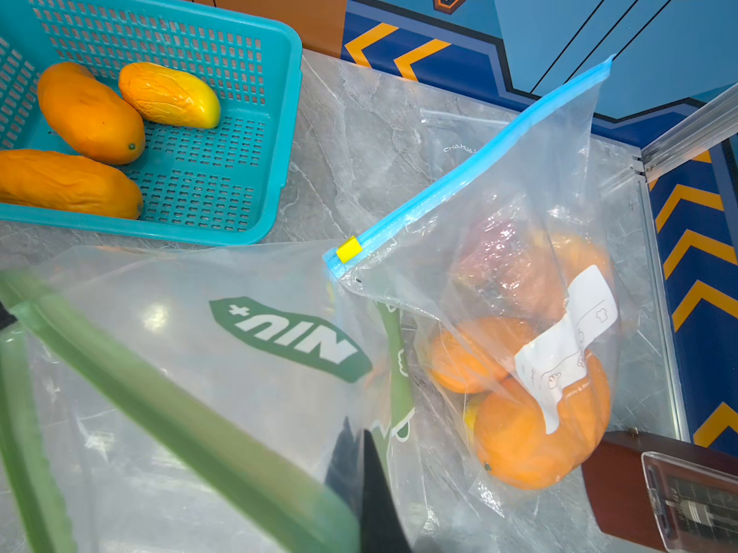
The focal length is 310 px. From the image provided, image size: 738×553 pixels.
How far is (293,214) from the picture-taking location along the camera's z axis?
1.305 ft

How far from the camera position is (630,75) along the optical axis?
0.483m

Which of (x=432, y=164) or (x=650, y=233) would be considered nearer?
(x=432, y=164)

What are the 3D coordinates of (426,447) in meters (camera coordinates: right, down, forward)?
(0.063, 0.177, 0.353)

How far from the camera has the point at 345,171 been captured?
43.2 centimetres

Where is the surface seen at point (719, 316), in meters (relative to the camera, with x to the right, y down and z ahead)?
(0.501, 0.054, 0.469)

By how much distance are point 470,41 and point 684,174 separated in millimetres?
430

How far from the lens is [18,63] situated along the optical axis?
336 millimetres

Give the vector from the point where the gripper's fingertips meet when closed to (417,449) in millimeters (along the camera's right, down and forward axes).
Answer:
(57, 129, 253)

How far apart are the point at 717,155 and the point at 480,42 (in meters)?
0.411

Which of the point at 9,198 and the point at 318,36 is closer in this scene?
the point at 9,198

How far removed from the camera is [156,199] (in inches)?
14.37

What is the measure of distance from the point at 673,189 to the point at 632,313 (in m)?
0.278

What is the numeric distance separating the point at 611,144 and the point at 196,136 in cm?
68.8

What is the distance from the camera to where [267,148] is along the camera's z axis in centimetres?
41.2

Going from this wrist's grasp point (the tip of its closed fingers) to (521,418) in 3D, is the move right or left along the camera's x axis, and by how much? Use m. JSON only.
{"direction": "right", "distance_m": 0.127}

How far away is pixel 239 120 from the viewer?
0.419 m

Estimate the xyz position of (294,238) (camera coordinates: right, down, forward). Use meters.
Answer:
(-0.096, -0.045, 0.387)

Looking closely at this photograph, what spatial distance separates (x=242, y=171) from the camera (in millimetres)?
396

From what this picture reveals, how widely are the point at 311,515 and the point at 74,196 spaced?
35.9 cm

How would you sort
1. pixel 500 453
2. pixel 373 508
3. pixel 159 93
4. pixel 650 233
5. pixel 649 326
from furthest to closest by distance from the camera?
1. pixel 650 233
2. pixel 649 326
3. pixel 159 93
4. pixel 500 453
5. pixel 373 508

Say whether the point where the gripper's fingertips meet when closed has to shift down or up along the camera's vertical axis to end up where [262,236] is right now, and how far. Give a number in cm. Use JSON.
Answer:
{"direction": "up", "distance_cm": 8.2}

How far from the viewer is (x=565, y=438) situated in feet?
0.851

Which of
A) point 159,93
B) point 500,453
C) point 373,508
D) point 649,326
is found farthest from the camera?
point 649,326

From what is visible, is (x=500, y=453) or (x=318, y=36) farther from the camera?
(x=318, y=36)

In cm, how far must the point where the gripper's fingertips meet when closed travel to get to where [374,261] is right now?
10.1

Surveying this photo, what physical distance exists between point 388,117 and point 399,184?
11.0 centimetres
